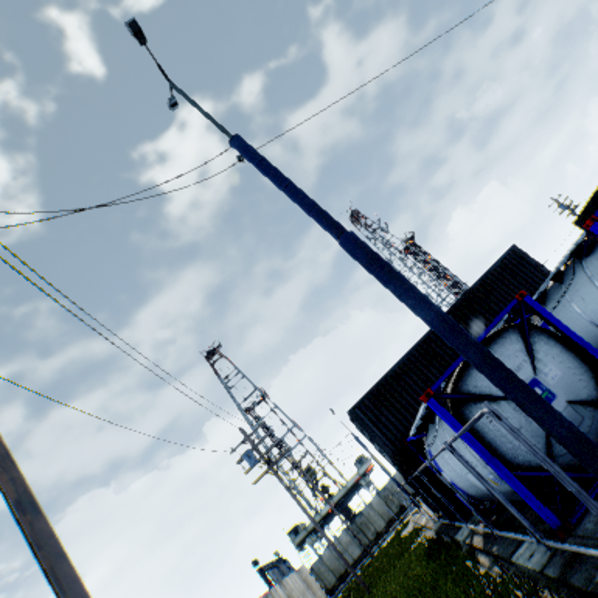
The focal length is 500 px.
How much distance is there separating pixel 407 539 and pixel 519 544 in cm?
2026

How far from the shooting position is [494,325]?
941 cm

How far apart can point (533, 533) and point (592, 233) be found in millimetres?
6091

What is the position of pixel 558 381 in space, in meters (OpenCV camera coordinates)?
(4.74, 1.46, 8.88)

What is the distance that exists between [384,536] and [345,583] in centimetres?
581

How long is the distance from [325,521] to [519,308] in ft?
208

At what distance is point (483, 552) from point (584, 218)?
35889 millimetres

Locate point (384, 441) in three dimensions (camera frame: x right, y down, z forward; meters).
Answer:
(3.94, 6.22, 22.79)

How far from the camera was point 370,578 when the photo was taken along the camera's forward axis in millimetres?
31087

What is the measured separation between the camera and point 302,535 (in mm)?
64842

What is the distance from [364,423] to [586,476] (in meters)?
15.2

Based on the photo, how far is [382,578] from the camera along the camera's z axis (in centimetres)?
2303

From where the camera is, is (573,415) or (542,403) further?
(573,415)

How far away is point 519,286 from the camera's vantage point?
24326 mm

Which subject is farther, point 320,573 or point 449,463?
point 320,573

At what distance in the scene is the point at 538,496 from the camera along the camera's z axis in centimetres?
860

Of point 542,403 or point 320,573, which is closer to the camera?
point 542,403

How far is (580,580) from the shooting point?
6.44m

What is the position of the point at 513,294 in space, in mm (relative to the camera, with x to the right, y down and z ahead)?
(10836, -308, 24231)

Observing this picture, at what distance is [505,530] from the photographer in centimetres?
1164

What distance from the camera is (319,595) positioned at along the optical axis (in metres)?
37.6

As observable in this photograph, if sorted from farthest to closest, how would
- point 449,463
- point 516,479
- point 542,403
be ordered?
point 449,463, point 516,479, point 542,403

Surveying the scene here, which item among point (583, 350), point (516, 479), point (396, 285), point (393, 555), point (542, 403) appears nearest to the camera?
point (542, 403)
